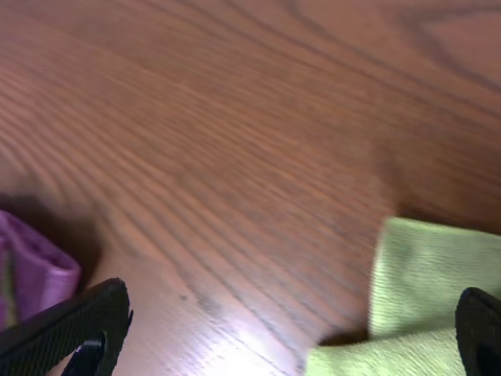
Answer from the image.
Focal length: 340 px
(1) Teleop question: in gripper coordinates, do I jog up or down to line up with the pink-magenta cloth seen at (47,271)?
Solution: down
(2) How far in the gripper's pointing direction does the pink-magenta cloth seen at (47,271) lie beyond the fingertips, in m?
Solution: 0.127
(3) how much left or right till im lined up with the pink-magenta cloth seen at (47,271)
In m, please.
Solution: left: 0.181
